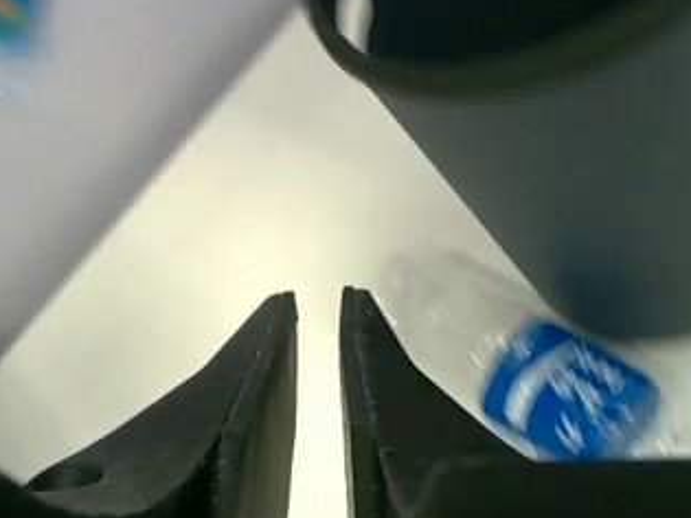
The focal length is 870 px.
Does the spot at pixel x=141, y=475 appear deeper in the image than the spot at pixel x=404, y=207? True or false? false
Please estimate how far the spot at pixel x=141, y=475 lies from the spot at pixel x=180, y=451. about 0.3 inches
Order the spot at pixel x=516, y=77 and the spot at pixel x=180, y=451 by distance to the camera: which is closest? the spot at pixel x=180, y=451
